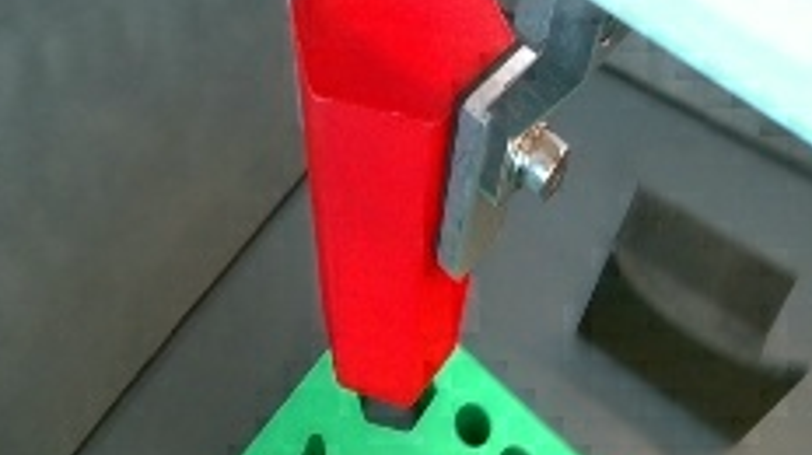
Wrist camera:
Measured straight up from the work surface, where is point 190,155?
It's 0.061 m up.
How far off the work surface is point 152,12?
It's 0.123 m up.
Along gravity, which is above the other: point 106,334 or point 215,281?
Point 106,334 is higher.
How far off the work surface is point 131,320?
It's 0.027 m up.
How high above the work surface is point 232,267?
It's 0.000 m up.
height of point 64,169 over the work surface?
Its height is 0.097 m.
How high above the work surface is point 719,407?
It's 0.021 m up.
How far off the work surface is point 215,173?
It's 0.046 m up.
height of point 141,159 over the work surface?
It's 0.077 m up.
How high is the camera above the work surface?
The camera is at 0.351 m.
